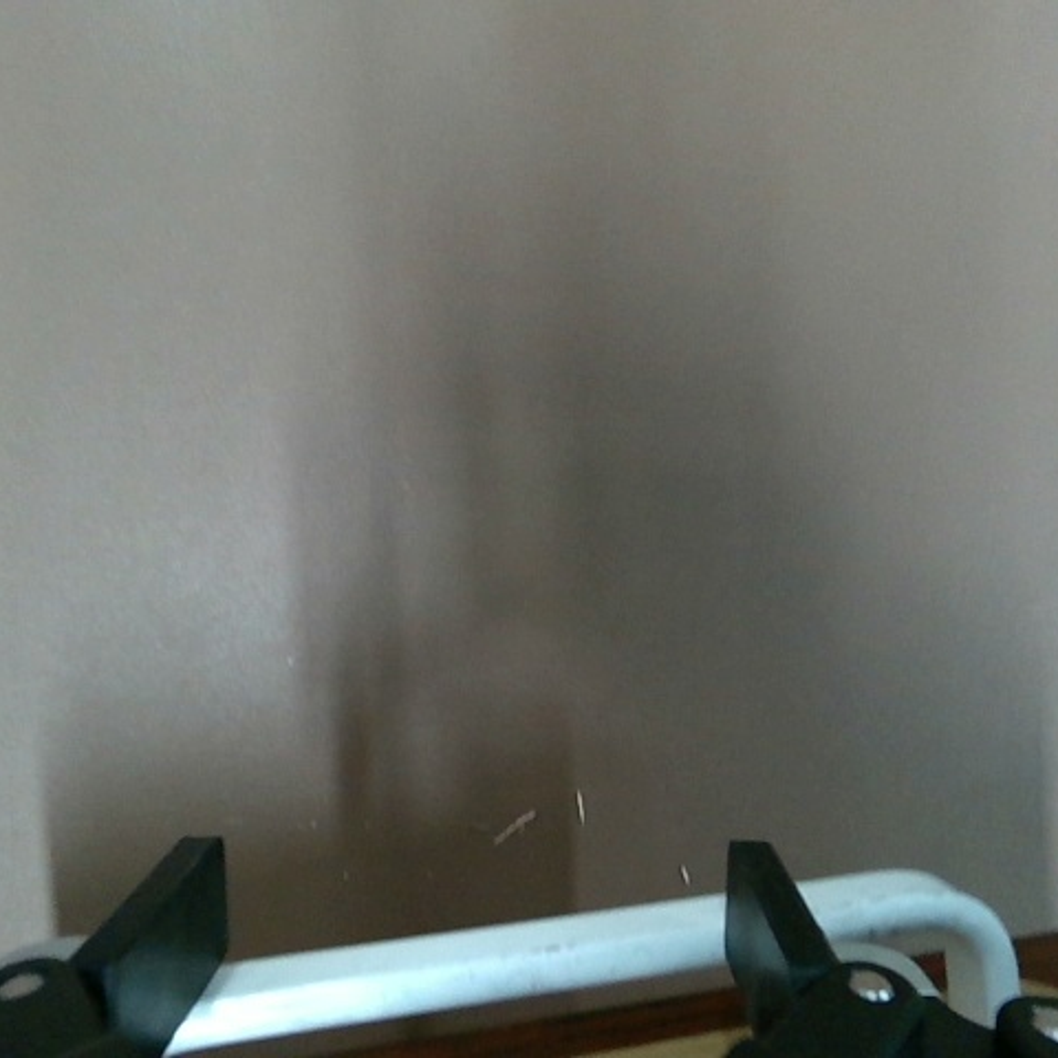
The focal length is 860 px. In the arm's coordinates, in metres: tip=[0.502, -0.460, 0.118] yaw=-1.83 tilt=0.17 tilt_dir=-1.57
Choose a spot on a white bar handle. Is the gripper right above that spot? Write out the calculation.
White bar handle: pixel (547, 951)
Where the gripper would land: (440, 705)
Offset right in the picture ≈ 0.012 m
Offset up in the picture ≈ -0.012 m
Picture right, in the arm's axes = (cos(yaw), sin(yaw)) = (cos(-1.83), sin(-1.83)) = (-0.256, -0.967)
Picture up, in the arm's axes = (-sin(yaw), cos(yaw)) = (0.967, -0.256)
Move = offset right × picture right + offset up × picture up = 0.012 × (-0.256, -0.967) + (-0.012) × (0.967, -0.256) = (-0.015, -0.009) m
Goal = tip + move = (0.502, -0.460) + (-0.015, -0.009) = (0.487, -0.469) m
Length of the move = √((-0.015)² + (-0.009)²) = 0.017 m
Lined up (within 0.02 m)? 0.017 < 0.02, so yes
